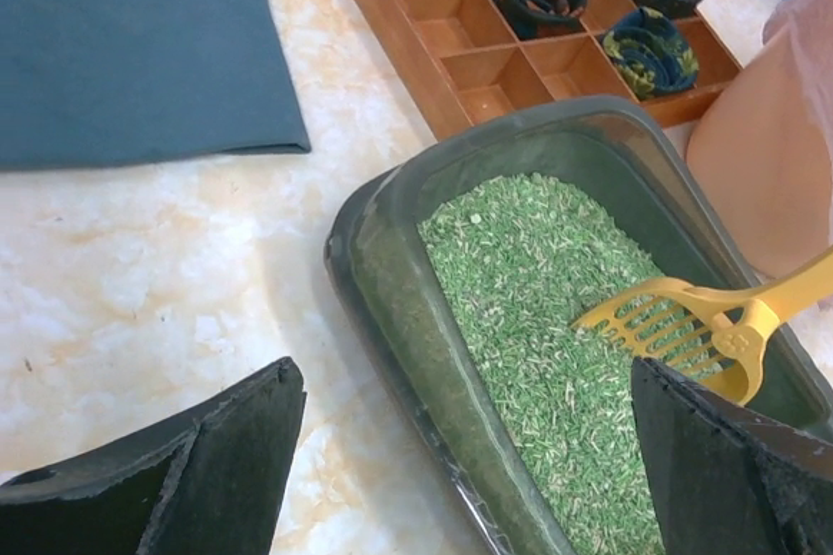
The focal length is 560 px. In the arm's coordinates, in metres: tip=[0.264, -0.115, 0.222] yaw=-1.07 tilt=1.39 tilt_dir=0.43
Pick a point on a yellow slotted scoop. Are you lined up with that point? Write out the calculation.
Yellow slotted scoop: at (674, 321)
Spot straight below the gripper: (358, 499)
Offset right in the image: about 0.190 m
Offset up in the image: about 0.112 m
Image right, in the arm's axes = (cos(yaw), sin(yaw)) = (cos(-1.07), sin(-1.07)) = (0.480, -0.877)
Image up, in the arm's axes = (-sin(yaw), cos(yaw)) = (0.877, 0.480)
Move = offset right * image right + offset up * image up = 0.190 * (0.480, -0.877) + 0.112 * (0.877, 0.480) = (0.189, -0.113) m
Target = tip + move = (0.264, -0.115) + (0.189, -0.113) = (0.453, -0.228) m
Distance to move = sqrt(0.189^2 + (-0.113)^2) = 0.220 m
Lined up (within 0.02 m)? 0.220 >= 0.02, so no
